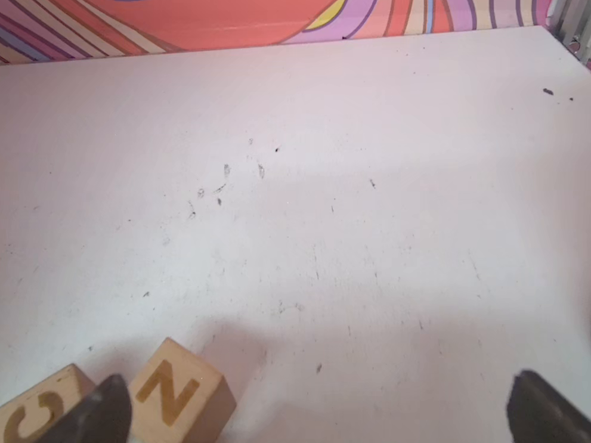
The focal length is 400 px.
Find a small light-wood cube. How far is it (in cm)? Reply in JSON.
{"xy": [178, 392], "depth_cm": 14.8}
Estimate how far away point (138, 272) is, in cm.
21.8
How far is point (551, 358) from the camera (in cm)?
18.4
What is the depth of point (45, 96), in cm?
34.2
